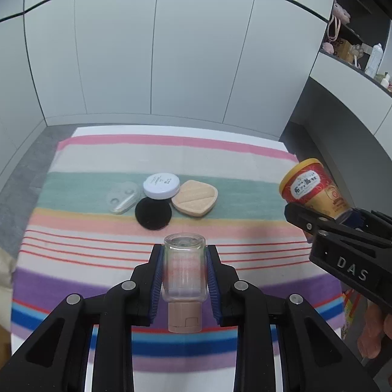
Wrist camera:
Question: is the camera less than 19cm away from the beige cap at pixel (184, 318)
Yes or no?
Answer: yes

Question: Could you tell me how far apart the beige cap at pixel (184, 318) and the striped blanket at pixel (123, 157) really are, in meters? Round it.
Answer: 0.31m

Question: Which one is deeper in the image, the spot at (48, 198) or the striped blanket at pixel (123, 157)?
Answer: the striped blanket at pixel (123, 157)

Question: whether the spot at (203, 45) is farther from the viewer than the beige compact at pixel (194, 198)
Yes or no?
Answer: yes

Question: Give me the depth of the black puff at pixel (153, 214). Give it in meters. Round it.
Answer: 0.26m

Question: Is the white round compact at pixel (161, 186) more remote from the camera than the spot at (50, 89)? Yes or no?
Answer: no

